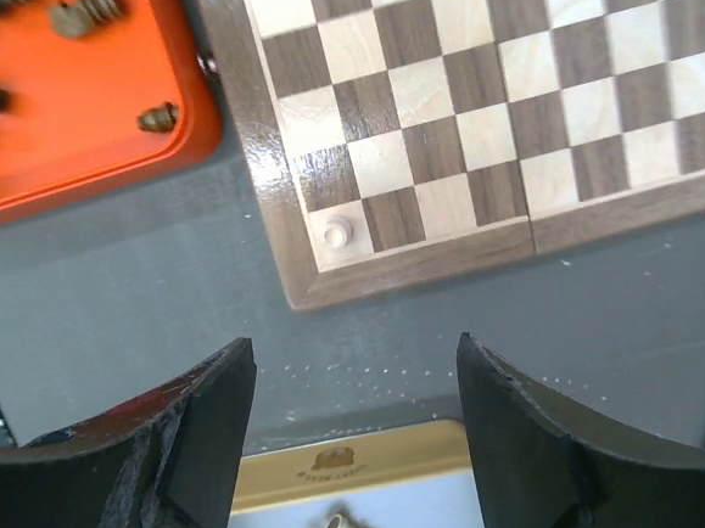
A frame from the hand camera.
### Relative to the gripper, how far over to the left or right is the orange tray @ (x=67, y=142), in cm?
left by 16.8 cm

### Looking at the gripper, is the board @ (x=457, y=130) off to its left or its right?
right

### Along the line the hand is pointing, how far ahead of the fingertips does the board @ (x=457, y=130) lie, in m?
0.146 m

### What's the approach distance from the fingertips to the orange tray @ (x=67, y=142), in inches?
6.1 in

